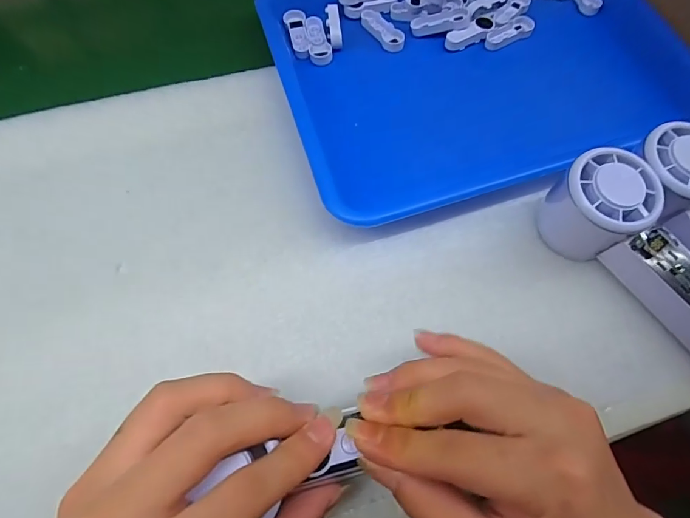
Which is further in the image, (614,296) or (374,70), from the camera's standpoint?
(374,70)

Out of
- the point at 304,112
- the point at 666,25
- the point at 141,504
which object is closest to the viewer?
the point at 141,504

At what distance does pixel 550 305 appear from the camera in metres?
0.27

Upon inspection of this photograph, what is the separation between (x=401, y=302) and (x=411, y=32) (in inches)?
9.79

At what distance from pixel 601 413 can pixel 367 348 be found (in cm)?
14.7

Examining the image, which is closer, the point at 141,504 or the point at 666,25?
the point at 141,504

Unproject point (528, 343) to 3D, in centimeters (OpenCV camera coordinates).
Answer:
(11.7, 5.4, 26.0)

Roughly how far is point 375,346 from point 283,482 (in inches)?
4.17

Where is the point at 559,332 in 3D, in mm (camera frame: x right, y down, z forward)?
(138, 47, 261)

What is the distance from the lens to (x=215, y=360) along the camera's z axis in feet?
0.87

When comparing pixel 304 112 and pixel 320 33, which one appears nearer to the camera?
pixel 304 112

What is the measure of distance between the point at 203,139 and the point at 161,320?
14.2 cm

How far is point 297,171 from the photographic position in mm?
318

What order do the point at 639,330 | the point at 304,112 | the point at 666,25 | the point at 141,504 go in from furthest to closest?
the point at 666,25 → the point at 304,112 → the point at 639,330 → the point at 141,504

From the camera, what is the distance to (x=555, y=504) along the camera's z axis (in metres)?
0.15

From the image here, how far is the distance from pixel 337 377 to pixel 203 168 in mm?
184

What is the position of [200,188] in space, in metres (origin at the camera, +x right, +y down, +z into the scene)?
(-0.104, -0.052, 0.316)

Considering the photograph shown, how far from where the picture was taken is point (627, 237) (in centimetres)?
24.3

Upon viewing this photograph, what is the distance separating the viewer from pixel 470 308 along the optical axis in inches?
10.67

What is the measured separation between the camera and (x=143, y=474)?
162 millimetres

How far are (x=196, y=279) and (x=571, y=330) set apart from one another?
0.810 feet

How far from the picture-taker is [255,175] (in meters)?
0.32

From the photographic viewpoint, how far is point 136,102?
34.1 centimetres
